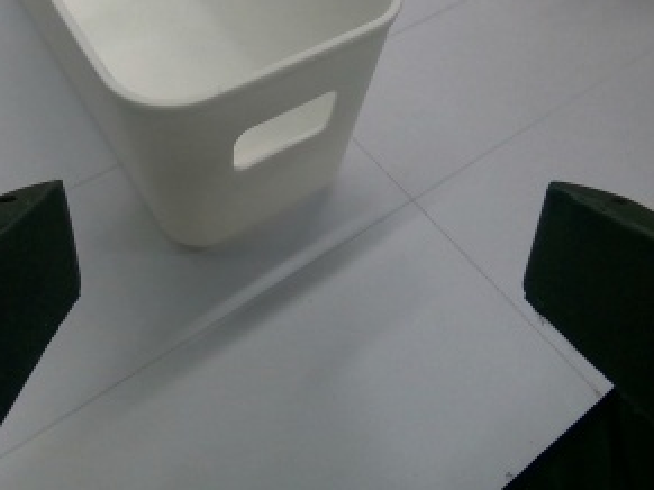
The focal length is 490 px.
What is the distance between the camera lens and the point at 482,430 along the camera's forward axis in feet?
0.61

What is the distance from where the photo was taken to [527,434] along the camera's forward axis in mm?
188

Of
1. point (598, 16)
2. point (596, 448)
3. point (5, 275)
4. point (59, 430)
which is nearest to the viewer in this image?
point (5, 275)

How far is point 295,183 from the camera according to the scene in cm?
19.8

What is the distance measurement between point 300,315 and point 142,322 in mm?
63

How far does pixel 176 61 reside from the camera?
0.26m

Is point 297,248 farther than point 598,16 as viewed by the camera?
No

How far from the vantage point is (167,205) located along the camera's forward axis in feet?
0.57

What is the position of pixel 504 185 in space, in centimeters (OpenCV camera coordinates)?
(8.3, -2.8, 24.3)

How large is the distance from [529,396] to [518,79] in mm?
173

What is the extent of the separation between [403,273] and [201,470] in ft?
0.37

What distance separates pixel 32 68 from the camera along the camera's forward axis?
24.3cm

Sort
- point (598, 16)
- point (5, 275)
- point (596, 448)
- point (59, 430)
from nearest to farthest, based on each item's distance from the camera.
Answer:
point (5, 275) < point (59, 430) < point (596, 448) < point (598, 16)

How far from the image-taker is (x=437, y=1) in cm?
30.6

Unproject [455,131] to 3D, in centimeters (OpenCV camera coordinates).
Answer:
(6.4, -5.8, 25.6)

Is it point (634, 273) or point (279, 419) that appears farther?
point (279, 419)

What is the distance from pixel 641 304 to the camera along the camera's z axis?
70 millimetres

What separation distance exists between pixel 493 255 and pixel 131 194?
6.45 inches

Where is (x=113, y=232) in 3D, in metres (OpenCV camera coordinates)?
(-0.093, -0.005, 0.204)

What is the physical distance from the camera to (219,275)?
7.91 inches

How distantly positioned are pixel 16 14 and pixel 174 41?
96 millimetres

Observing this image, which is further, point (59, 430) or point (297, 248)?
point (297, 248)

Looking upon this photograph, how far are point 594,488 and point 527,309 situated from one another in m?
0.07
